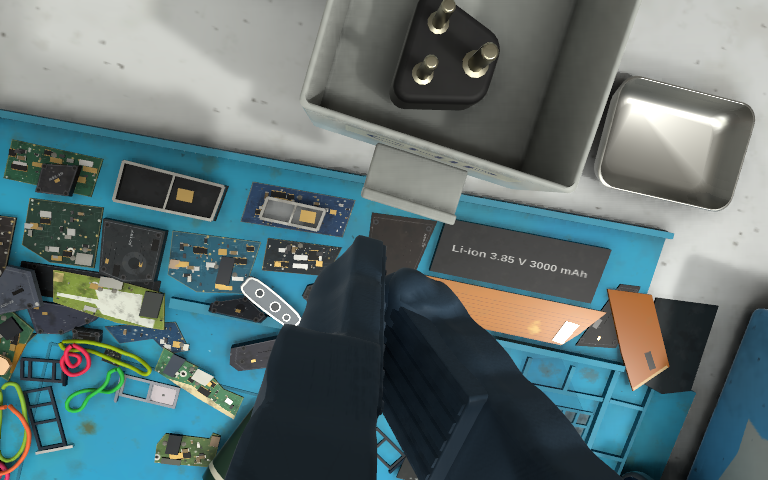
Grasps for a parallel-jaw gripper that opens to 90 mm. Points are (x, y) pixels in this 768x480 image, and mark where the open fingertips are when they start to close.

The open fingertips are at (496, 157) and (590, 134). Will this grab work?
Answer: No

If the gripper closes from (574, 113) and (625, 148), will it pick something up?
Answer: Yes

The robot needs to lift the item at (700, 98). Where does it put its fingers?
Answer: [[645, 219], [682, 73]]

